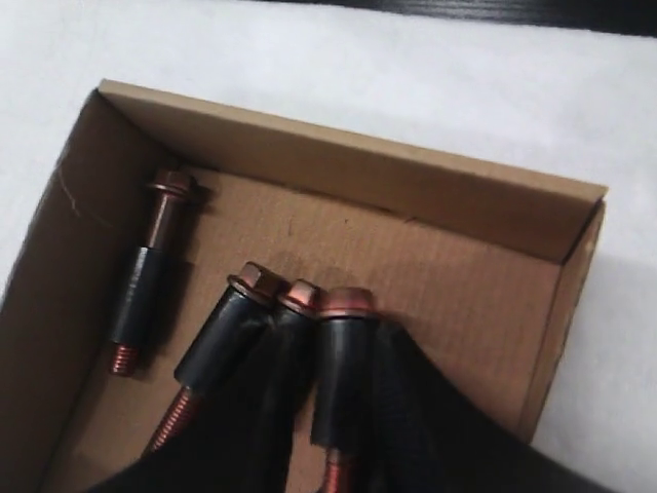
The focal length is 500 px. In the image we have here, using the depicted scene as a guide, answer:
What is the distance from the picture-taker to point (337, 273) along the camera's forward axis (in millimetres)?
176

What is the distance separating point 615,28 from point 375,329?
138 millimetres

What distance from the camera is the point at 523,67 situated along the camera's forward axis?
0.185m

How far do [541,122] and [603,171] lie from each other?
1.03 inches

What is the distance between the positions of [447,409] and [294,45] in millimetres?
173

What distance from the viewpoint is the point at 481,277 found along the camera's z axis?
163 mm

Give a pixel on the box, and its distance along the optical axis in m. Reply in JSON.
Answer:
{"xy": [339, 169], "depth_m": 0.154}

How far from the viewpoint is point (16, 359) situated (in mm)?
151

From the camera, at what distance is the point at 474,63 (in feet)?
0.627

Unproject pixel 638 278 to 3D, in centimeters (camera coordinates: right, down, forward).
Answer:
(9.2, 1.7, 15.3)

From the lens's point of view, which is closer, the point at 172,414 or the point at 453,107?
the point at 172,414

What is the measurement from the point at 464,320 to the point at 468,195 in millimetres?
45

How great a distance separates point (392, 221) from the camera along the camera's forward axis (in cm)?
17.7

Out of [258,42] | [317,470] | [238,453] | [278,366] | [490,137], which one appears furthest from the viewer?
[258,42]

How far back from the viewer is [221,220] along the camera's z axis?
7.61 inches

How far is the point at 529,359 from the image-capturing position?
0.153 meters

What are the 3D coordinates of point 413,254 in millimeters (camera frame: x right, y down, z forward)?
(27, 11, 171)

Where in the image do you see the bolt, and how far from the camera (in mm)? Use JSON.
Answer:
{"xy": [348, 301], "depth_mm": 154}

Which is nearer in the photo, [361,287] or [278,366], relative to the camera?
[278,366]
